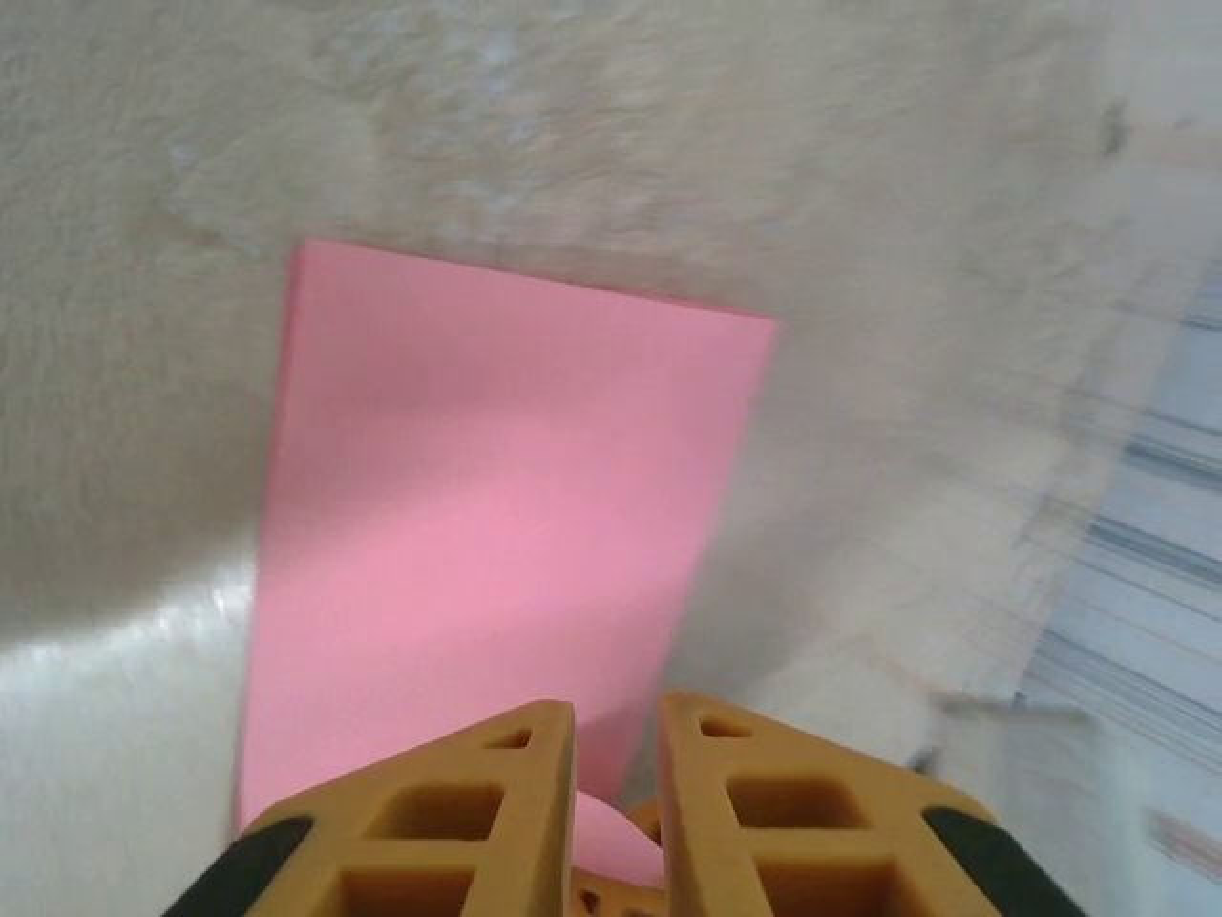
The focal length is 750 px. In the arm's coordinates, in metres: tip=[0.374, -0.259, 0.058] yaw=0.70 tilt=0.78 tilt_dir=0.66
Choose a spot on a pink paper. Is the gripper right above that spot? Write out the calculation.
Pink paper: pixel (503, 453)
Where the gripper would land: (426, 579)
Error right in the image ≈ 0.017 m
Error up in the image ≈ 0.017 m
Image right, in the arm's axes = (cos(yaw), sin(yaw)) = (cos(0.70), sin(0.70)) = (0.765, 0.644)
Image up, in the arm's axes = (-sin(yaw), cos(yaw)) = (-0.644, 0.765)
Move = error right · image right + error up · image up = 0.017 · (0.765, 0.644) + 0.017 · (-0.644, 0.765) = (0.002, 0.024) m
Target = tip + move = (0.374, -0.259) + (0.002, 0.024) = (0.376, -0.235) m
Distance to move = √(0.002² + 0.024²) = 0.024 m
Lined up (within 0.02 m)? 0.024 ≥ 0.02, so no
